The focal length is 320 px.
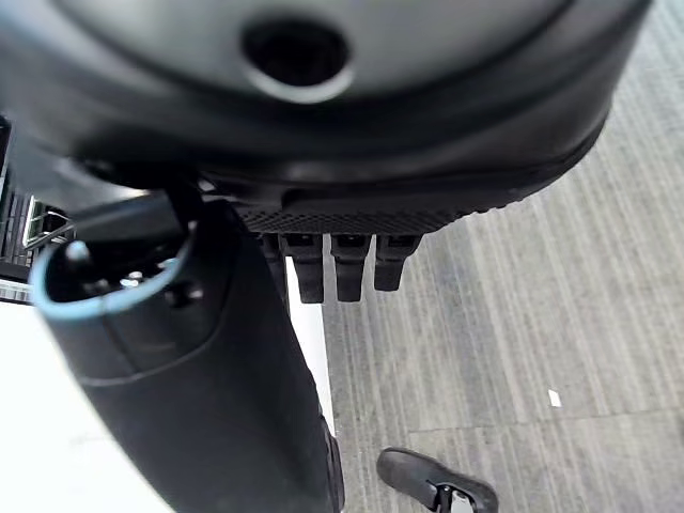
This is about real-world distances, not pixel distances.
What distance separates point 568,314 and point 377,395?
0.367 m

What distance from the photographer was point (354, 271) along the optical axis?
14.4cm

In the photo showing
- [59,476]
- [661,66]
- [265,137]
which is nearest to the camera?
[265,137]

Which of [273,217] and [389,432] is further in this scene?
[389,432]

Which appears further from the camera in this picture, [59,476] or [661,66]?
[661,66]

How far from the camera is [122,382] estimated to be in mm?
50

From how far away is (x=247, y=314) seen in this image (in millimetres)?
57

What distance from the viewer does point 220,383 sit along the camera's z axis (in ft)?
0.181

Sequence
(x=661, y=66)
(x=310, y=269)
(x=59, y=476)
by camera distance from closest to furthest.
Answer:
(x=310, y=269)
(x=59, y=476)
(x=661, y=66)

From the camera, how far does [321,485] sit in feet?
0.276

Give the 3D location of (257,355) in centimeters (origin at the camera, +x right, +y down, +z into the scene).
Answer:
(-1.6, 1.6, 5.9)

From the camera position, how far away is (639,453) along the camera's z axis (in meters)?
0.426

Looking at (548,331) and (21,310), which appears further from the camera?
(548,331)

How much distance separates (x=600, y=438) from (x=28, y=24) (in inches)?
25.35

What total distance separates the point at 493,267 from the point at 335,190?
566mm

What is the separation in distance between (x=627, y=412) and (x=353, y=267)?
0.532 metres

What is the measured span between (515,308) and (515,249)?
0.099 m

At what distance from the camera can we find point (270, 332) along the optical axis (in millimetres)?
63

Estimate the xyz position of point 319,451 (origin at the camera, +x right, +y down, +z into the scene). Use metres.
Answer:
(-0.006, 0.047, 0.082)

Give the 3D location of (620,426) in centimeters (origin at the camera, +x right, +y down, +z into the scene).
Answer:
(38.9, 22.1, 44.3)

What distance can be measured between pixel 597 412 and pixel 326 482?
54.8cm

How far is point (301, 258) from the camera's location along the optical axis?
0.131 meters

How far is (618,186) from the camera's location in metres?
0.485
